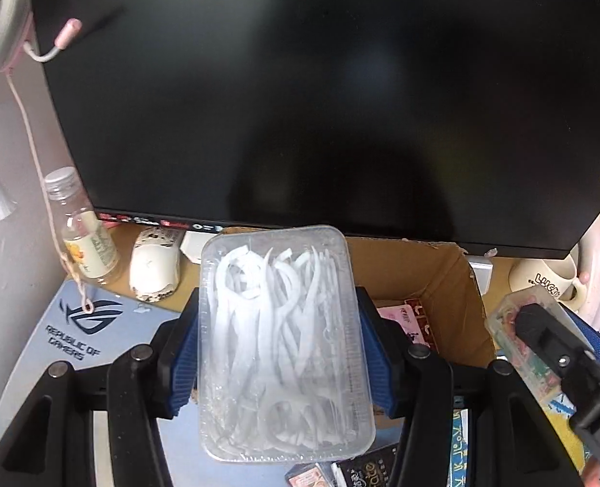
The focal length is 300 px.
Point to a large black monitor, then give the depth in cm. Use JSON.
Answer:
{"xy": [332, 71], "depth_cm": 16.1}

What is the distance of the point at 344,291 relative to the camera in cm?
10.3

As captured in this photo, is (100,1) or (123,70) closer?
(100,1)

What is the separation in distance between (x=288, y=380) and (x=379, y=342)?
0.031 meters

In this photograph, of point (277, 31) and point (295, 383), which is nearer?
point (295, 383)

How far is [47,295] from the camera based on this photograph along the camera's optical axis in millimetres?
293

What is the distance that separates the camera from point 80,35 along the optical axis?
0.412 ft

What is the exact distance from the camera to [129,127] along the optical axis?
0.191 m

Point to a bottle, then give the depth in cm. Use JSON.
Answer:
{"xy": [82, 234], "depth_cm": 26.3}

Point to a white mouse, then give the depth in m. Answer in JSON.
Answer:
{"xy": [153, 269], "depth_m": 0.310}

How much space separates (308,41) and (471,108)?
123 millimetres

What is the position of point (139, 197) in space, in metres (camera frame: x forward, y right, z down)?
(0.249, -0.151, -0.041)

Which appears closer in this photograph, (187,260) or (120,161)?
(120,161)

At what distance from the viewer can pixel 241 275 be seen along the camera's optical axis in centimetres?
10.5

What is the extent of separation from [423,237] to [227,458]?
257mm

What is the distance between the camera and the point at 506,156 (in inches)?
7.78

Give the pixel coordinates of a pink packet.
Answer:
[399,322]

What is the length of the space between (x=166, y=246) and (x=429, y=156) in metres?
0.296

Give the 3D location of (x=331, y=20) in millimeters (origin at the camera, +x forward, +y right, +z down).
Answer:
(135, 20, -126)

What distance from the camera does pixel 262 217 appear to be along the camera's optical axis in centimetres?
26.2

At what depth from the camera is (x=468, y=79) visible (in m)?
0.154

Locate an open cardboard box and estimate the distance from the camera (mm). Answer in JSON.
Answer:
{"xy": [462, 302], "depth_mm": 254}
